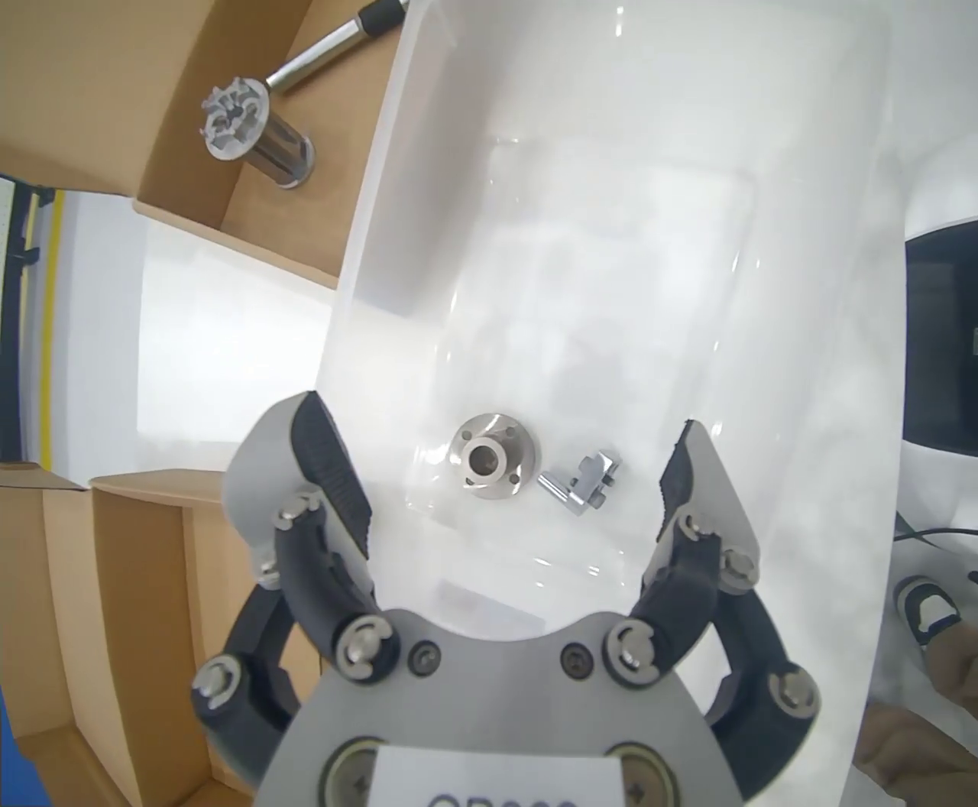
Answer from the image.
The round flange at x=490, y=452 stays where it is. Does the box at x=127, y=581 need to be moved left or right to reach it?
Right
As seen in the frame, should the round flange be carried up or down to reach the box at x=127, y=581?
Down
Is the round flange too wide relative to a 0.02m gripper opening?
Yes
